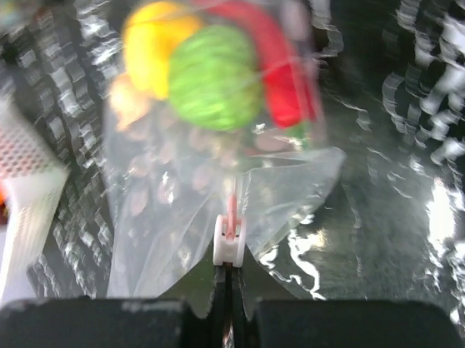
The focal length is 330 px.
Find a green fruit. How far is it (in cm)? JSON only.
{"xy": [215, 83], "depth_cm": 24.1}
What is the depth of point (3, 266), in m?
0.515
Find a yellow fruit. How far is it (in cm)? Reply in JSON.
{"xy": [161, 25], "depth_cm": 25.0}
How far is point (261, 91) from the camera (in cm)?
24.9
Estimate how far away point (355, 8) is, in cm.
23.0
